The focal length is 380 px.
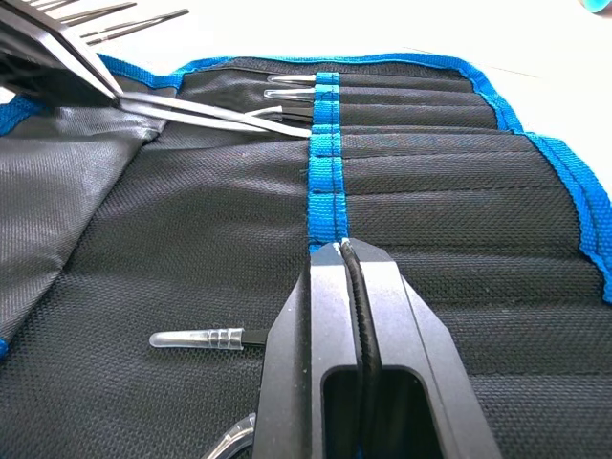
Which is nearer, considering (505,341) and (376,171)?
(505,341)

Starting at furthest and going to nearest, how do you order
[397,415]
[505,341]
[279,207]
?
1. [279,207]
2. [505,341]
3. [397,415]

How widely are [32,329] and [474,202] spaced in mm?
138

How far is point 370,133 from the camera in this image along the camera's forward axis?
6.28 inches

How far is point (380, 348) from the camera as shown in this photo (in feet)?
0.200

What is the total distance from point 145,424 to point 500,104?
187mm

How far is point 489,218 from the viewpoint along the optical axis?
0.388ft

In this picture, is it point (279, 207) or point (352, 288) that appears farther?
point (279, 207)

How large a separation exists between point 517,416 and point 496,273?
0.039 meters

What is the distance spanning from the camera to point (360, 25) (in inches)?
10.77

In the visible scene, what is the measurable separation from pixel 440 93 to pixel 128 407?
0.605 feet

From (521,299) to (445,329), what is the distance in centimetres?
5.4

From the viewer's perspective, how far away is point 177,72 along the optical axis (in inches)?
8.26

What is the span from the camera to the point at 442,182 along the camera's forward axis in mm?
130

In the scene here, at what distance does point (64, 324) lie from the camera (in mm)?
105

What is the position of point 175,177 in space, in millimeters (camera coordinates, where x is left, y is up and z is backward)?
(49, 19, -142)

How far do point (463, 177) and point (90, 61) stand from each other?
0.157 metres

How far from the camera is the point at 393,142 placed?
151mm

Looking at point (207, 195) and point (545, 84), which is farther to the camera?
point (545, 84)

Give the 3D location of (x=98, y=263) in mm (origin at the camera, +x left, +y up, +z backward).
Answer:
(65, -11, -119)

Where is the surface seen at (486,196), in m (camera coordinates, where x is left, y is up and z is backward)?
(-0.060, 0.010, -0.124)

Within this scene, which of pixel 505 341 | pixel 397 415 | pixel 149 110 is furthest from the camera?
pixel 149 110

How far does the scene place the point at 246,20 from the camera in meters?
0.295
